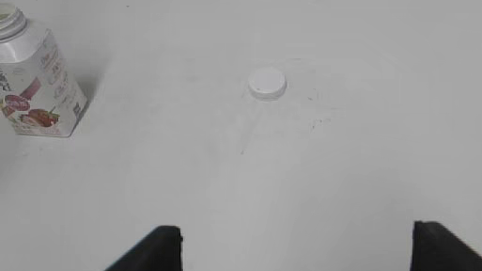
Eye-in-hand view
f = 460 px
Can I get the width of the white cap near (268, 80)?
3.9 cm wide.
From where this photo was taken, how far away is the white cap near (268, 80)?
The white cap near (268, 80) sits about 48.7 cm away.
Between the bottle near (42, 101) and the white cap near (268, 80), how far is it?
Around 21.1 cm.
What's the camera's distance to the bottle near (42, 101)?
41.3 cm, roughly.
